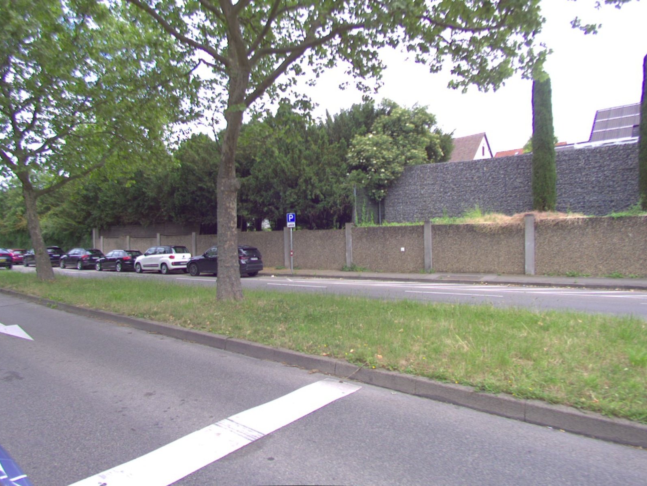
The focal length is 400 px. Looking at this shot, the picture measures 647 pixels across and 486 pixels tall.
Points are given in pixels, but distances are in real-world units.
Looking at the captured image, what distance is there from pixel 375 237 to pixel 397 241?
1.12 meters

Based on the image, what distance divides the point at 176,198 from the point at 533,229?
2069 centimetres

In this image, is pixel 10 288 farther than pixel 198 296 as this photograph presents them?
Yes

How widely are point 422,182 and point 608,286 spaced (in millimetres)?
9843

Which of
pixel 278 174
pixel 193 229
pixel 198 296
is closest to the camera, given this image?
pixel 198 296

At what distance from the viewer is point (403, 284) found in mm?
15702

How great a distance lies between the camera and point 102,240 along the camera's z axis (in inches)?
1308

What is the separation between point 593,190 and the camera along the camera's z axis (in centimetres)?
1753

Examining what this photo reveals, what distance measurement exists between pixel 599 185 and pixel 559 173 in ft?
5.08

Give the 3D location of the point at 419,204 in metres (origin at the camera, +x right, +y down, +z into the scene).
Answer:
(5.00, -1.94, 21.25)

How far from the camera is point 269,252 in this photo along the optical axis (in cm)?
2315

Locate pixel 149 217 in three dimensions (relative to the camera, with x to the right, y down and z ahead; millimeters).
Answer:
(-12822, -1809, 29075)

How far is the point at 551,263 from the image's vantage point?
1568cm

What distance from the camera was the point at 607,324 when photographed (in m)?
6.23

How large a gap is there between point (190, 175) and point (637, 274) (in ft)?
75.8

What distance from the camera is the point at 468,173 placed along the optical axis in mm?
19993

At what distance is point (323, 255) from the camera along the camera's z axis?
21139 mm

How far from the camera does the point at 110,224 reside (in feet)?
110

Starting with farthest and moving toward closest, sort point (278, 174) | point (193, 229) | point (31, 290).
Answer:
point (193, 229) → point (278, 174) → point (31, 290)

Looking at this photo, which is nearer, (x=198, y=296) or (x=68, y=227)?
(x=198, y=296)

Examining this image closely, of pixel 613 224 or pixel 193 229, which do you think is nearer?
pixel 613 224

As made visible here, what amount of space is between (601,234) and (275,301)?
12.6 m

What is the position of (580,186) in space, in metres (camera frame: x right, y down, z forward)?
(10.97, -2.33, 17.75)
